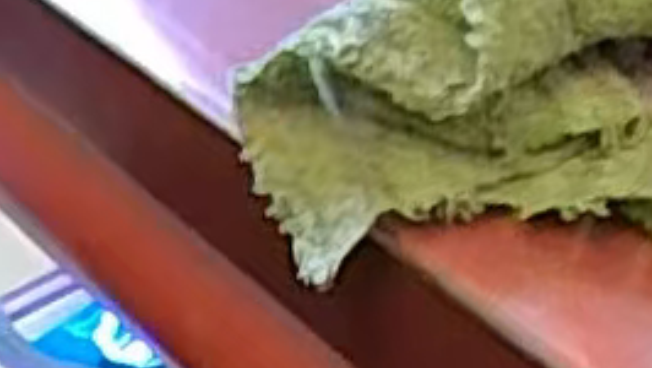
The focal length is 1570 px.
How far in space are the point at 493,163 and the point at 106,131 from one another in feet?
0.333

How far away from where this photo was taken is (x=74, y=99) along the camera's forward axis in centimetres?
33.9

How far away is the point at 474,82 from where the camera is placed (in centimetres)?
24.8

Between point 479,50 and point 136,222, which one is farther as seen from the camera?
point 136,222

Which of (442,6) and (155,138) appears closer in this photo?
(442,6)

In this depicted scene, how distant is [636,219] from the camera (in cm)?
25.2

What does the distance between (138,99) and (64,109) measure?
1.96 inches

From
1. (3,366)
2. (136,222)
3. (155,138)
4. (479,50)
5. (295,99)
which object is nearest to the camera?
(479,50)

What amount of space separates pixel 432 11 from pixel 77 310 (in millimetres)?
442

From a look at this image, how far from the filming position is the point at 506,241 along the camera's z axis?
25.6 centimetres

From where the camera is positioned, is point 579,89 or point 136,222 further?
point 136,222

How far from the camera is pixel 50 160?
37.9 cm

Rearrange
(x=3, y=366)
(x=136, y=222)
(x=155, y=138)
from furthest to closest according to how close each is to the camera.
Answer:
(x=3, y=366), (x=136, y=222), (x=155, y=138)

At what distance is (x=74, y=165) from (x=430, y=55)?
0.131 m

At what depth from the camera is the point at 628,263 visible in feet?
0.840

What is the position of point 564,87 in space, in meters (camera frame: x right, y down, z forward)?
(0.040, -0.016, 0.263)

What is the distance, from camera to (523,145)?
260 millimetres

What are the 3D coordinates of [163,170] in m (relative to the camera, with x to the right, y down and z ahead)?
(-0.032, -0.003, 0.312)

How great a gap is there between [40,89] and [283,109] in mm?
108

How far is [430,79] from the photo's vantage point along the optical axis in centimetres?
25.1

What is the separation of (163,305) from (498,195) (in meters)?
0.117

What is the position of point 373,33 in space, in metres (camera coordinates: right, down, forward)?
(0.008, -0.025, 0.257)

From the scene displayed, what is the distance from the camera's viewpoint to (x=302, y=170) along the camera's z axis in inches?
10.66
